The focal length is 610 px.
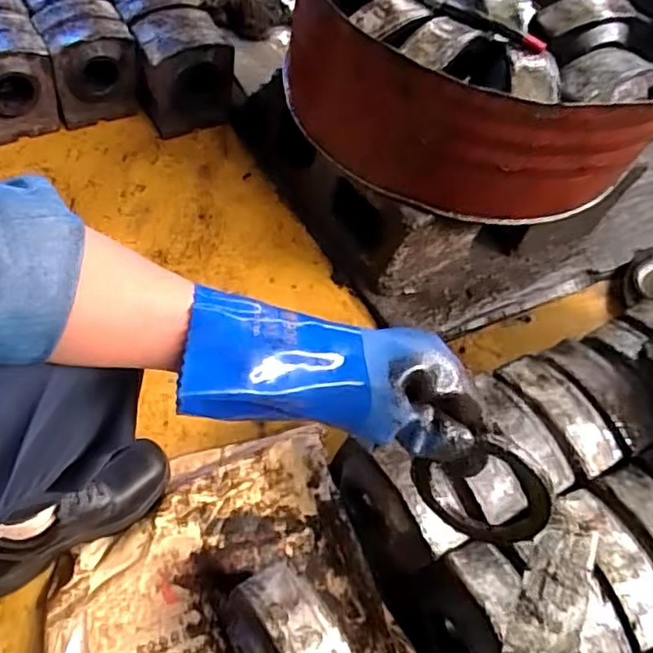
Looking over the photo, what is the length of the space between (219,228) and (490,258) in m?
0.463

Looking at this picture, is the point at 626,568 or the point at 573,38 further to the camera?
the point at 573,38

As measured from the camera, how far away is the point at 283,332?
1.227ft

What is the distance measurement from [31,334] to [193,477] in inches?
20.15

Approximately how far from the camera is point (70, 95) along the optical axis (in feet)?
3.623

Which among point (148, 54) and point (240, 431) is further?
point (148, 54)

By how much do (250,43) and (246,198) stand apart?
0.457 meters

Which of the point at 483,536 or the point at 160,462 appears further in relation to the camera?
the point at 160,462

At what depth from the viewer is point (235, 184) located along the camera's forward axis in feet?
3.711

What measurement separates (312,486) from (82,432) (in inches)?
17.21

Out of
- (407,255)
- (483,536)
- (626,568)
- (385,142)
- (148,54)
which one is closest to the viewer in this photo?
(483,536)

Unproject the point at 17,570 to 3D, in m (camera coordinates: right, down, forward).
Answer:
(-0.353, 0.277, 0.652)

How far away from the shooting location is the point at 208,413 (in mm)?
392

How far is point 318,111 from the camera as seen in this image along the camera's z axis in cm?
90.9

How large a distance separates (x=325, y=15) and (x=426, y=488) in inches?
25.59

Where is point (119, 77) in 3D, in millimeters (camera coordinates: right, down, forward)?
(-401, -475, 1100)

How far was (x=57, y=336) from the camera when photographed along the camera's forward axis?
0.334 m

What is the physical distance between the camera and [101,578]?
2.281 feet

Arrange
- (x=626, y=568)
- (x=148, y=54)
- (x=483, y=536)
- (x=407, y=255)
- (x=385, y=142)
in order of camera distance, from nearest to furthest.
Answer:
(x=483, y=536)
(x=626, y=568)
(x=385, y=142)
(x=407, y=255)
(x=148, y=54)

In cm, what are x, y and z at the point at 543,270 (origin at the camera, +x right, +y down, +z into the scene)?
(35.0, -9.7, 111.5)

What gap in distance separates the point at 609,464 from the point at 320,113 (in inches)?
23.23

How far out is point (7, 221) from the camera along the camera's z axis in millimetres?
306

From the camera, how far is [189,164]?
1.137m
